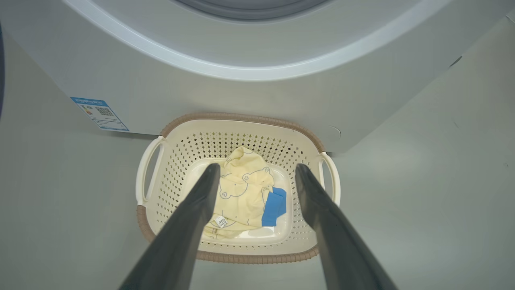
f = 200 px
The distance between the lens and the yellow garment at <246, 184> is 40.2 centimeters.
